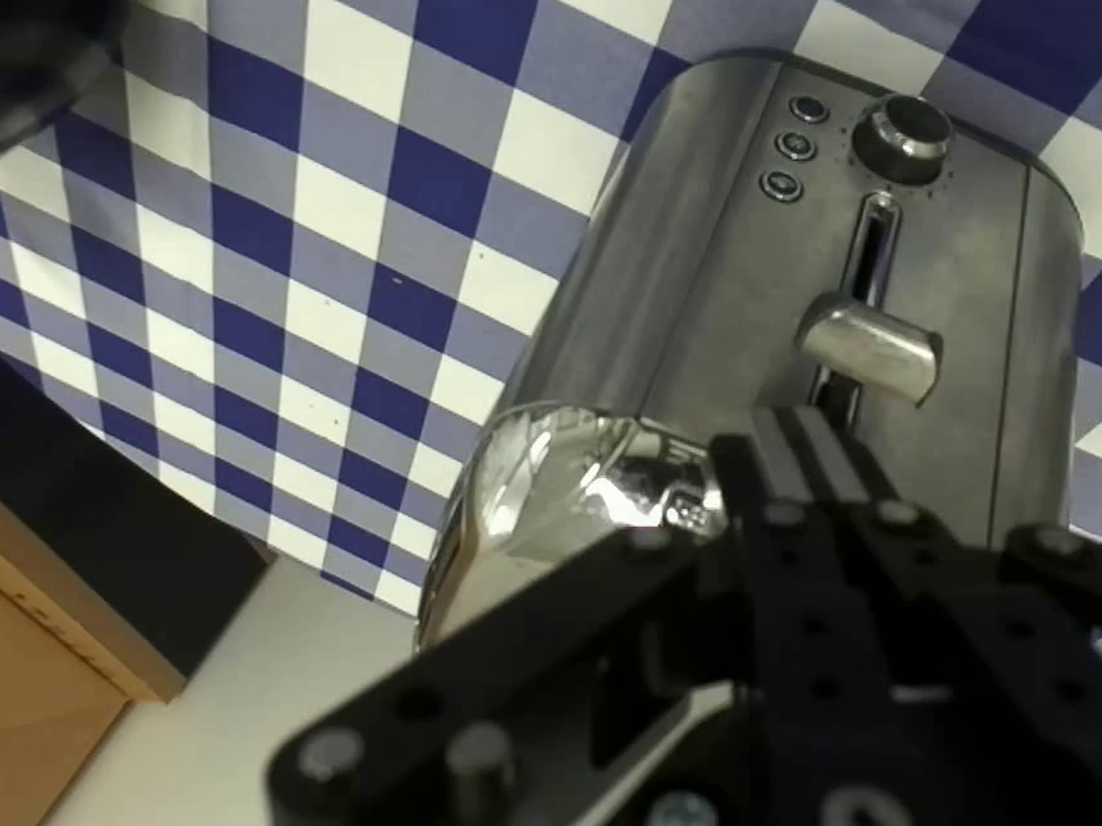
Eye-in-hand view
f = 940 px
how wide would u say the round knob is
Tell me briefly.
The round knob has a width of 2.6 cm.

